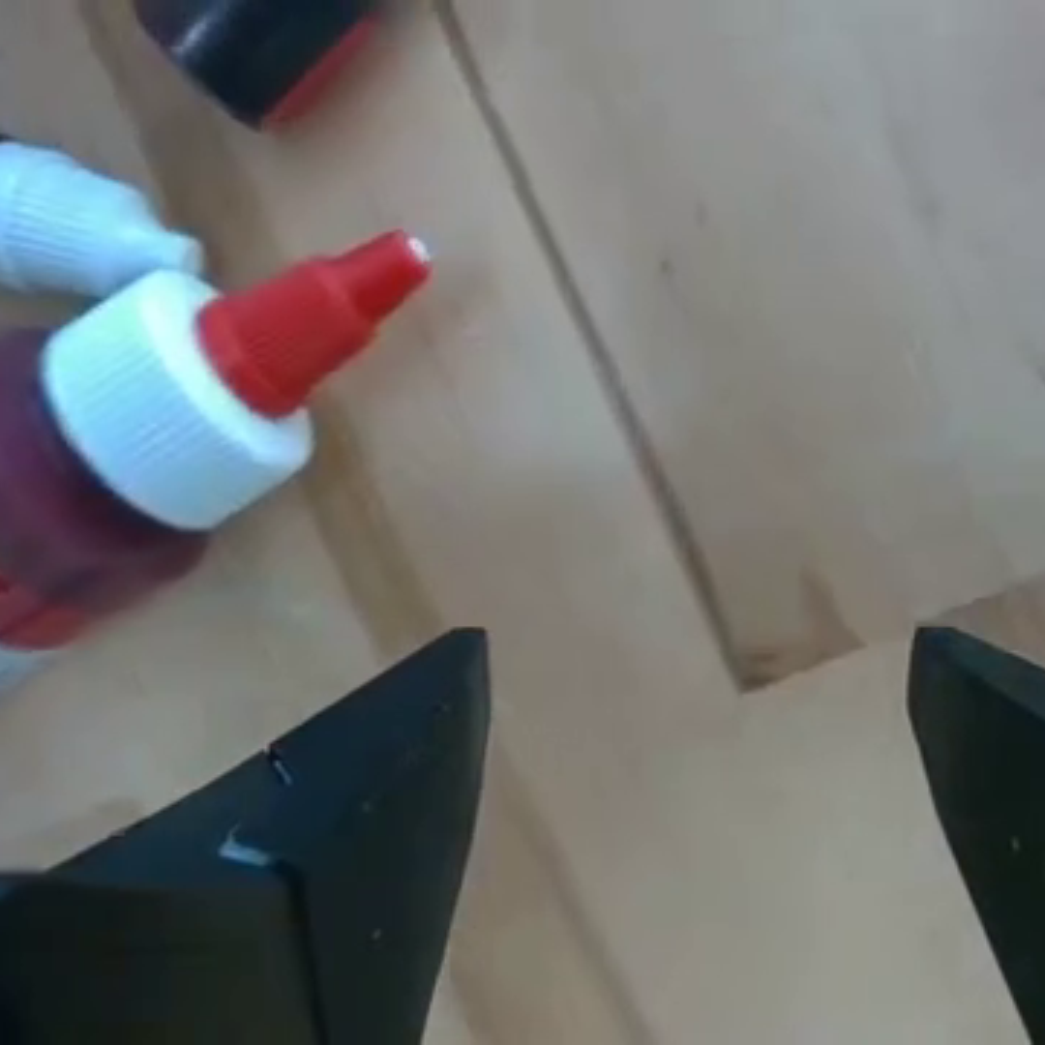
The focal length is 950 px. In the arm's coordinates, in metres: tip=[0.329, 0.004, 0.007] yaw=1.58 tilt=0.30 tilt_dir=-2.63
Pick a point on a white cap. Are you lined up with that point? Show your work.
White cap: at (59, 230)
Where the gripper would land: (731, 648)
Error right in the picture ≈ -0.082 m
Error up in the picture ≈ 0.052 m
Picture right, in the arm's axes = (cos(yaw), sin(yaw)) = (cos(1.58), sin(1.58)) = (-0.009, 1.000)
Picture up, in the arm's axes = (-sin(yaw), cos(yaw)) = (-1.000, -0.009)
Move = error right · picture right + error up · picture up = -0.082 · (-0.009, 1.000) + 0.052 · (-1.000, -0.009) = (-0.051, -0.082) m
Goal = tip + move = (0.329, 0.004) + (-0.051, -0.082) = (0.278, -0.078) m
Length of the move = √((-0.051)² + (-0.082)²) = 0.097 m
Lined up (within 0.02 m)? 0.097 ≥ 0.02, so no
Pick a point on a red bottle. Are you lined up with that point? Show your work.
Red bottle: at (27, 494)
Where the gripper would land: (731, 648)
Error right in the picture ≈ -0.073 m
Error up in the picture ≈ 0.022 m
Picture right, in the arm's axes = (cos(yaw), sin(yaw)) = (cos(1.58), sin(1.58)) = (-0.009, 1.000)
Picture up, in the arm's axes = (-sin(yaw), cos(yaw)) = (-1.000, -0.009)
Move = error right · picture right + error up · picture up = -0.073 · (-0.009, 1.000) + 0.022 · (-1.000, -0.009) = (-0.021, -0.073) m
Goal = tip + move = (0.329, 0.004) + (-0.021, -0.073) = (0.308, -0.069) m
Length of the move = √((-0.021)² + (-0.073)²) = 0.076 m
Lined up (within 0.02 m)? 0.076 ≥ 0.02, so no
